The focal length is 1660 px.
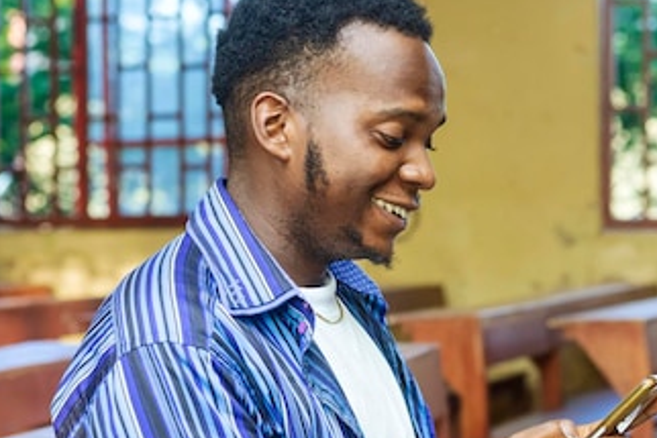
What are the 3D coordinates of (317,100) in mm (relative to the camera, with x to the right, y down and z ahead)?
(-11, -117, 1648)

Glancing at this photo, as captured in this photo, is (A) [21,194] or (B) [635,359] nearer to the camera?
(B) [635,359]

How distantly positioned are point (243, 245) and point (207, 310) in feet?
0.42

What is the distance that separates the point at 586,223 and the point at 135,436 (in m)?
5.40

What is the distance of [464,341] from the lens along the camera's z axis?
4489 mm

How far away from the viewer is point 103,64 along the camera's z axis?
7.30m

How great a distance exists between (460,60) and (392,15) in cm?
523

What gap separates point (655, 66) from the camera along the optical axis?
21.9 ft

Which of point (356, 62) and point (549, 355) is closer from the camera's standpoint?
point (356, 62)

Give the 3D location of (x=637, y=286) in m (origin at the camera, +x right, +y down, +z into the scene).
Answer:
(1.20, 0.26, 6.42)

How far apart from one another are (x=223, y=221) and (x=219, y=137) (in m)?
5.48

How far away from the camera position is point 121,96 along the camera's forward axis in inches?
287

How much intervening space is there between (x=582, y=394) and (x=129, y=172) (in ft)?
7.34

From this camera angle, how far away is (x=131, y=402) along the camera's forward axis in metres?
1.46

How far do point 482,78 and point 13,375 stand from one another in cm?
383

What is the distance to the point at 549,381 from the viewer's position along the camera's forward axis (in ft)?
18.6

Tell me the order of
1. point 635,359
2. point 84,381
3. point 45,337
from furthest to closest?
1. point 45,337
2. point 635,359
3. point 84,381

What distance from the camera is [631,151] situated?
6724 millimetres

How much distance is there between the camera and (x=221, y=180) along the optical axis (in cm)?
172

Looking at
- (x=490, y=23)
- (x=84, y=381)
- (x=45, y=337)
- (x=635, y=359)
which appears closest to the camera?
(x=84, y=381)

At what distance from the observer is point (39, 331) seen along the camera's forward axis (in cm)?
556

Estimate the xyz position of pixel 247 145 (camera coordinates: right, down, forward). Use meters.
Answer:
(-0.08, -0.08, 1.71)
